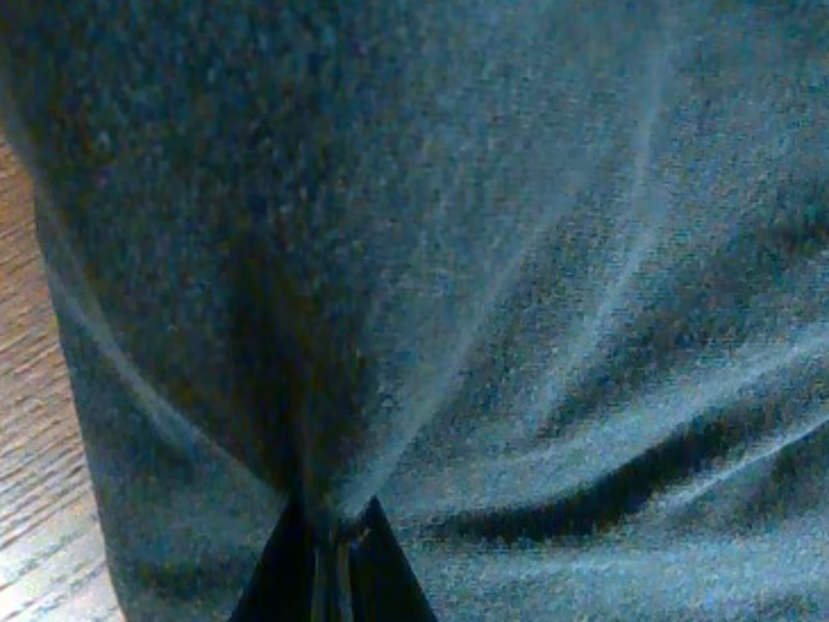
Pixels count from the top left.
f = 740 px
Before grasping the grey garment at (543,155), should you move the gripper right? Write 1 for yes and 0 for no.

1

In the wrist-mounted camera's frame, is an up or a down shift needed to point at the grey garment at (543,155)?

Up

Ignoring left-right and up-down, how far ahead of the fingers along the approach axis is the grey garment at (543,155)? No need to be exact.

0.05 meters

